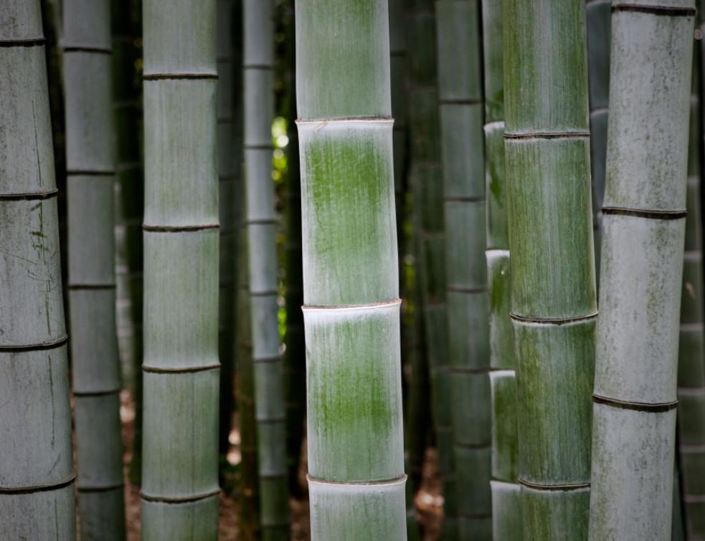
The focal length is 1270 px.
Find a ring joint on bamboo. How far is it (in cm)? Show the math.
Position in the image: (645, 213)
Edge pixels: (602, 210), (686, 216)
Size in pixels = √((686 - 602)² + (216 - 210)²) = 84 px
Physical size ≈ 12.0 cm
Depth = focal length × physical size / size in pixels = 1270 × 12.0 / 84 = 181.4 cm
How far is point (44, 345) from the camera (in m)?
2.07
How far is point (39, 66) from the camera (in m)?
2.03
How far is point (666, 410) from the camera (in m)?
1.85
